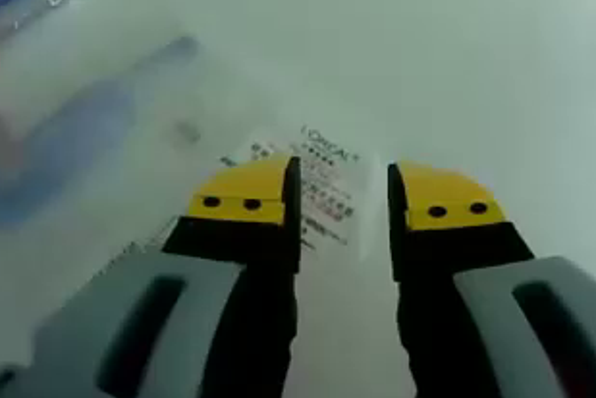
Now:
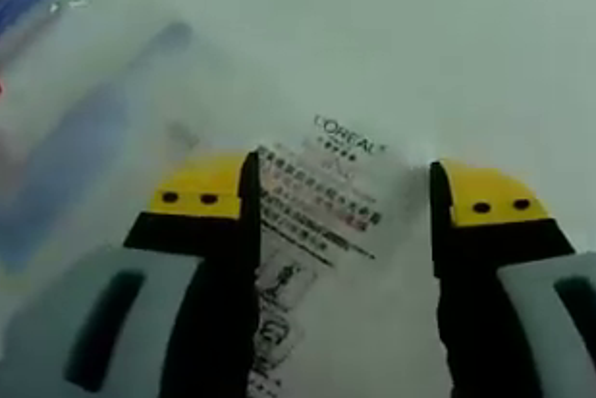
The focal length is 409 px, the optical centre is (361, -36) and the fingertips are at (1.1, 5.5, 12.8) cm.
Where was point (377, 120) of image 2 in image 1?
[353, 136]
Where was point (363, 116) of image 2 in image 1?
[342, 131]
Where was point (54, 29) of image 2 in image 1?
[54, 17]
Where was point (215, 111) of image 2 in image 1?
[217, 114]
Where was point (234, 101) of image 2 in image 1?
[233, 107]
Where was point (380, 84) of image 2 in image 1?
[353, 108]
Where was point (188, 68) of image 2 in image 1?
[193, 77]
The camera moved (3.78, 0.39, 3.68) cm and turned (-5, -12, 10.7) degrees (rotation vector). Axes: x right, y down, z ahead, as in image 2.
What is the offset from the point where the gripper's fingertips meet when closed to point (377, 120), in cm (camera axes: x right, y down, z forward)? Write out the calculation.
In image 1: (353, 136)
Lens distortion: small
With the camera's turn undone = (353, 136) rotated by (5, 12, -10.7) degrees = (467, 90)
Shift in x = 467 − 377 = 90 px
Pixels from centre = 467 − 361 = 106 px
Depth = (focal length × move right − pixels from centre × move ahead) ÷ shift = (409 × 3.78 − 106 × 3.68) ÷ 90 = (1546.02 − 390.08) ÷ 90 = 1155.94 ÷ 90 = 12.8 cm
Right of the camera ≈ 0.5 cm
Down from the camera ≈ 5.2 cm
From the fingertips = (right, down, depth) − fingertips = (0.5, 5.2, 12.8) − (1.1, 5.5, 12.8) = (-0.6, -0.3, 0.0) cm
Between the fingers? yes
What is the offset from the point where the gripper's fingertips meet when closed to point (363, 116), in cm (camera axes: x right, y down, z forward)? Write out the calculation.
In image 1: (342, 131)
Lens distortion: small
With the camera's turn undone = (342, 131) rotated by (5, 12, -10.7) degrees = (455, 86)
Shift in x = 455 − 363 = 92 px
Pixels from centre = 455 − 361 = 94 px
Depth = (focal length × move right − pixels from centre × move ahead) ÷ shift = (409 × 3.78 − 94 × 3.68) ÷ 92 = (1546.02 − 345.92) ÷ 92 = 1200.1 ÷ 92 = 13.0 cm
Right of the camera ≈ 0.1 cm
Down from the camera ≈ 5.1 cm
From the fingertips = (right, down, depth) − fingertips = (0.1, 5.1, 13.0) − (1.1, 5.5, 12.8) = (-1.0, -0.4, 0.2) cm
Between the fingers? yes
